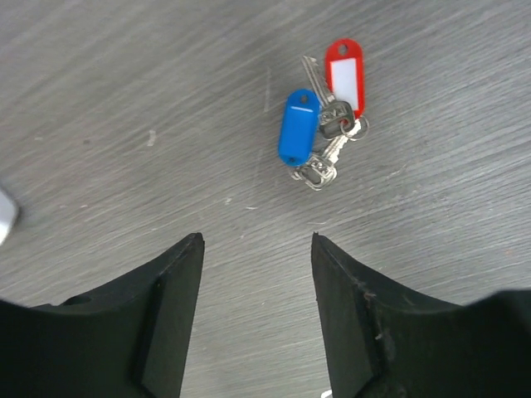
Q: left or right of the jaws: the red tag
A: right
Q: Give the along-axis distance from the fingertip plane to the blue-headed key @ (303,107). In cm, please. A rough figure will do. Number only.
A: 9
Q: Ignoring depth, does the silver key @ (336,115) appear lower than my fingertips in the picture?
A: no
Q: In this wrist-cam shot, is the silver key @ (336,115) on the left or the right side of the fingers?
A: right
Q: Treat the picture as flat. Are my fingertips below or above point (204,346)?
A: above
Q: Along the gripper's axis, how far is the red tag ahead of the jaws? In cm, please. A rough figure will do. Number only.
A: 11
